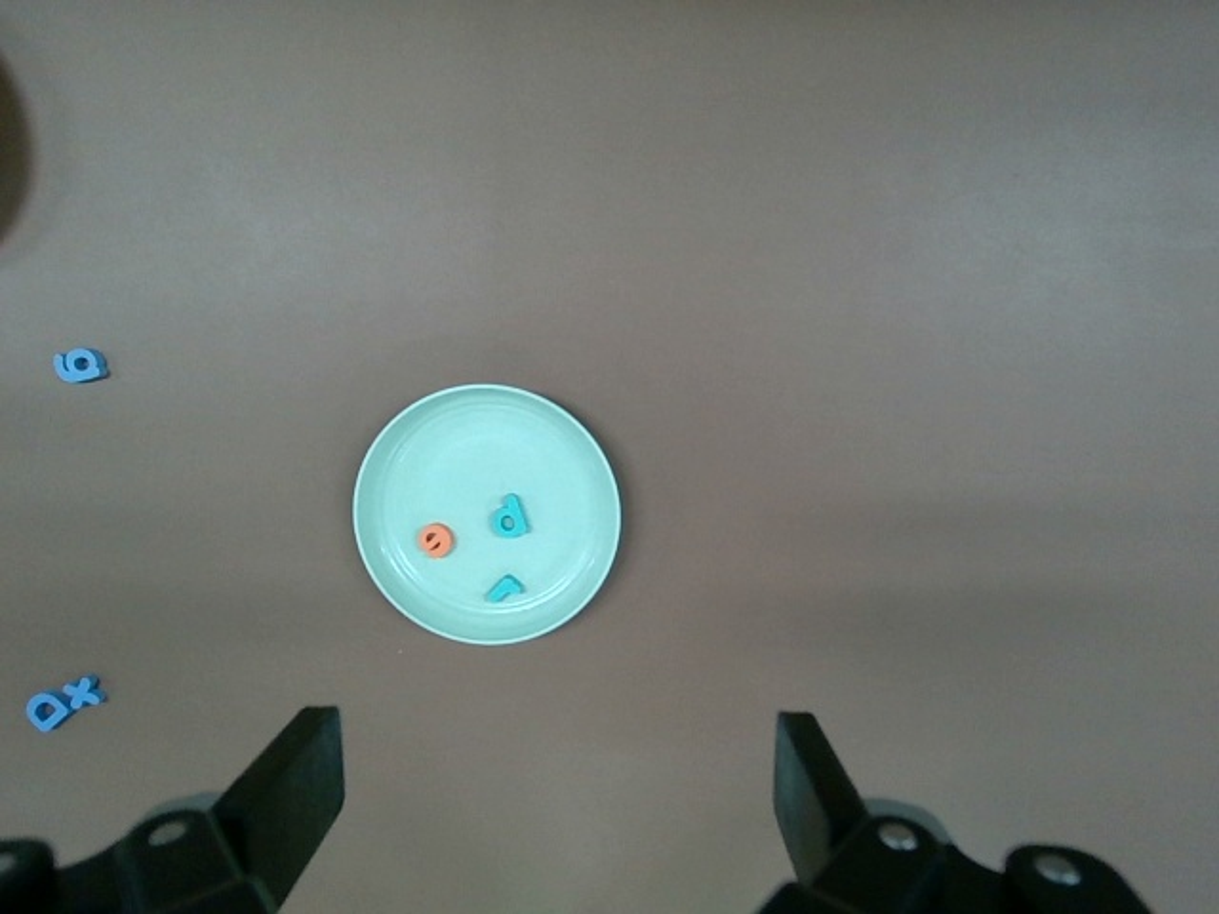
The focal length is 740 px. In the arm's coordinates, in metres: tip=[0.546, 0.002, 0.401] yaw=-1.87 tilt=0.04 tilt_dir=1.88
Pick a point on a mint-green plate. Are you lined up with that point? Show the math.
Mint-green plate: at (463, 448)
Going straight down, the gripper lands at: (610, 471)
Gap right in the picture ~ -0.110 m
Gap up in the picture ~ 0.015 m
Picture right, in the arm's axes = (cos(yaw), sin(yaw)) = (cos(-1.87), sin(-1.87)) = (-0.295, -0.956)
Picture up, in the arm's axes = (-sin(yaw), cos(yaw)) = (0.956, -0.295)
Move = gap right * picture right + gap up * picture up = -0.110 * (-0.295, -0.956) + 0.015 * (0.956, -0.295) = (0.047, 0.101) m
New position = tip + move = (0.546, 0.002) + (0.047, 0.101) = (0.593, 0.103) m
Distance to move = sqrt(0.047**2 + 0.101**2) = 0.111 m
Lined up (within 0.02 m)? 0.111 >= 0.02, so no
